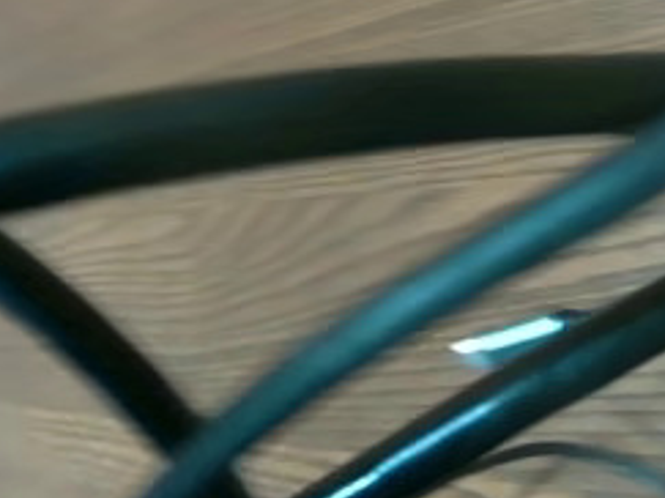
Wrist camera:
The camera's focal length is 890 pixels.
Work out whether the point at <548, 469> or the point at <463, 31> is the more distant one. -> Given the point at <548, 469> and the point at <463, 31>, the farther one from the lens is the point at <463, 31>.
